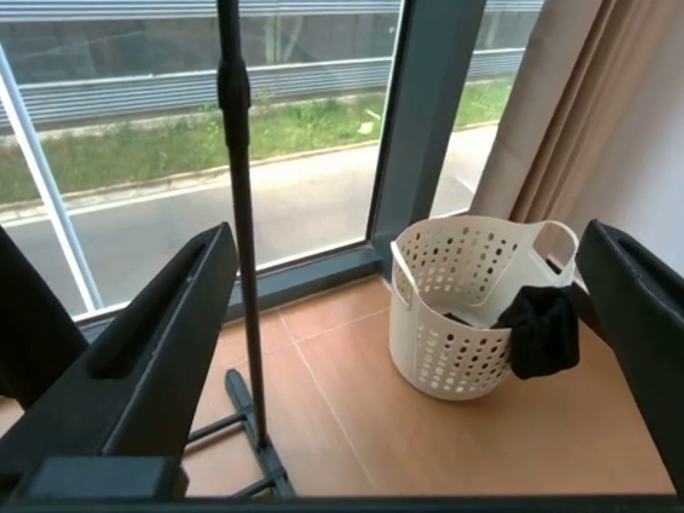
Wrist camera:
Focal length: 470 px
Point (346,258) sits 1457 millimetres from the camera.
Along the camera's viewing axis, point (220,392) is 1151 millimetres out.
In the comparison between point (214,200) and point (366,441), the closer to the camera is point (366,441).
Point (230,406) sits 1118 millimetres from the camera.
